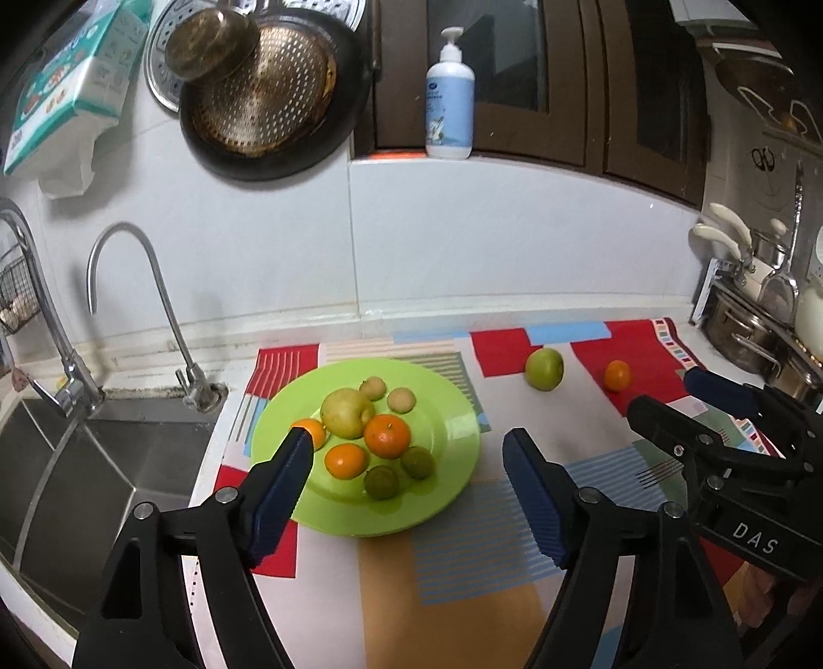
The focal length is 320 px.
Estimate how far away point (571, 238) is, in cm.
40.3
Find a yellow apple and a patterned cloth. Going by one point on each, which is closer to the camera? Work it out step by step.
Yellow apple: pixel (346, 413), depth ≈ 27.7 cm
Patterned cloth: pixel (463, 592), depth ≈ 17.6 cm
Comparison: 17.6 < 27.7
Closer to the camera: patterned cloth
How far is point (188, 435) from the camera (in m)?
0.322
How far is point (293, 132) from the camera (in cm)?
25.3
